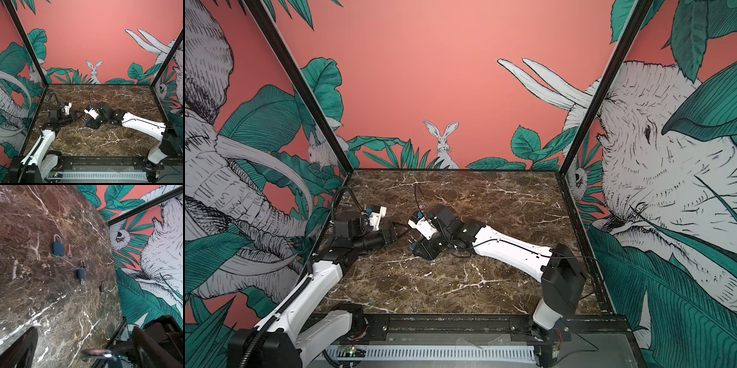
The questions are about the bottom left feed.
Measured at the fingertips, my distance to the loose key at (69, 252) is two hundred ninety-six millimetres.
